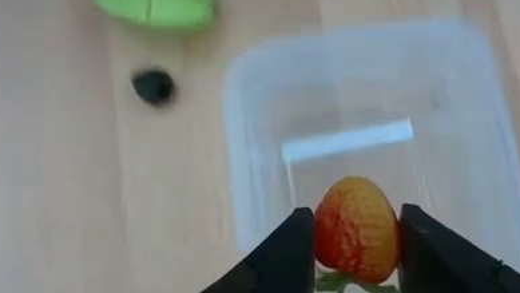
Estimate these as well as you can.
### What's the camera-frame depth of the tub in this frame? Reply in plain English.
Close to 10.5 inches.

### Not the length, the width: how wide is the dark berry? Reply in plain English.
I'd put it at 0.9 inches.

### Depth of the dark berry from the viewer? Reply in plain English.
Roughly 10.1 inches from the viewpoint.

